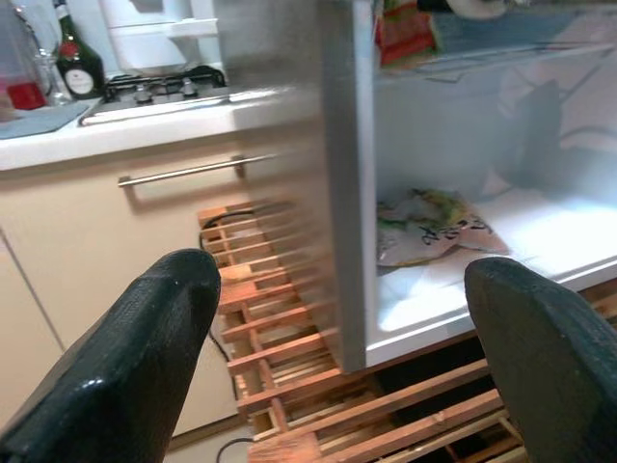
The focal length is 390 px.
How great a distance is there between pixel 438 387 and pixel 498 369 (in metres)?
0.263

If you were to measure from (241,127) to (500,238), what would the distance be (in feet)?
1.238

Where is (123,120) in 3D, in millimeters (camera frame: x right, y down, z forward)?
(-291, -175, 609)

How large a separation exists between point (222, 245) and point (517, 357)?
0.528m

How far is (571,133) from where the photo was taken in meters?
0.485

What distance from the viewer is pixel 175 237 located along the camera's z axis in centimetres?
68.7

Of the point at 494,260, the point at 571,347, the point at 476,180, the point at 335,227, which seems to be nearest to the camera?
the point at 571,347

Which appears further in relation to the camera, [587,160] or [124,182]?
[124,182]

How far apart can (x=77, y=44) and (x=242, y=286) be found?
2.607 feet

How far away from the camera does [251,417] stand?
329mm

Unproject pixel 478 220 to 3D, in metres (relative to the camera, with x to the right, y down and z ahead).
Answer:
(0.180, -0.013, 0.421)

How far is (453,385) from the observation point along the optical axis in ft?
1.073

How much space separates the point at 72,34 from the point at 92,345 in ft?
3.531

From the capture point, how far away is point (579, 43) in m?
0.446

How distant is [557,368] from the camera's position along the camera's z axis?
0.065 m

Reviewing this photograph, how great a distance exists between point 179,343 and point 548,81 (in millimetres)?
571

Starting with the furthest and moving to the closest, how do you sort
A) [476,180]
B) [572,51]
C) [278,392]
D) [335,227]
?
[476,180] > [572,51] > [278,392] > [335,227]

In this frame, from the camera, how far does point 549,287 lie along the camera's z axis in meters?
0.074

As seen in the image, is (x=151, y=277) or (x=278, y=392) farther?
(x=278, y=392)

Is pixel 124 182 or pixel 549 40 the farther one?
pixel 124 182

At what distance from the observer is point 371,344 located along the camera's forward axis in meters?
0.333

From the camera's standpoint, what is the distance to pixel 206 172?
2.152ft

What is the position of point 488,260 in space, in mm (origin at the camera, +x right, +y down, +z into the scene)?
(43, 7, 96)
